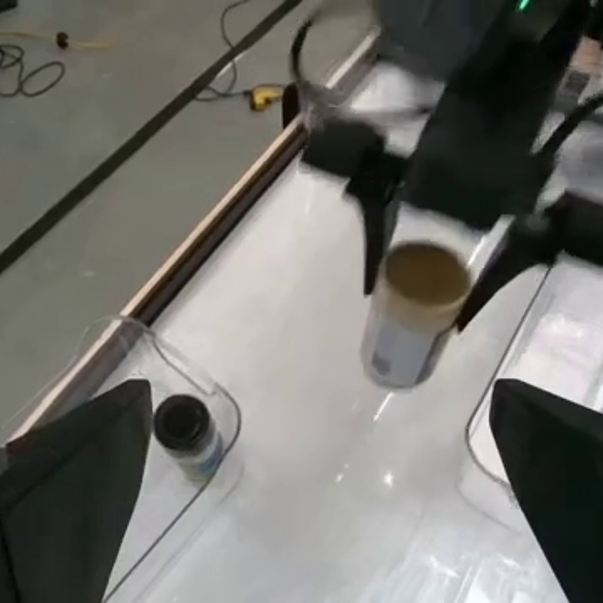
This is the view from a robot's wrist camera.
<question>If a printer prints this photo starting from its bottom edge, which of the tan-lidded jar located at 424,277 or the black-lidded jar located at 186,429 gets printed first?</question>
<answer>the black-lidded jar</answer>
<question>If a spotlight crossed the photo starting at the left edge, would it light the black-lidded jar located at 186,429 before or after lighting the centre?</question>
<answer>before</answer>
<question>If the picture were flipped upside down, would the black-lidded jar located at 186,429 be above the tan-lidded jar located at 424,277?</question>
<answer>yes</answer>
<question>Tap the black-lidded jar located at 186,429 on its side nearest the tan-lidded jar located at 424,277. Does it scoot right or left as the camera sees it?</question>
<answer>left</answer>
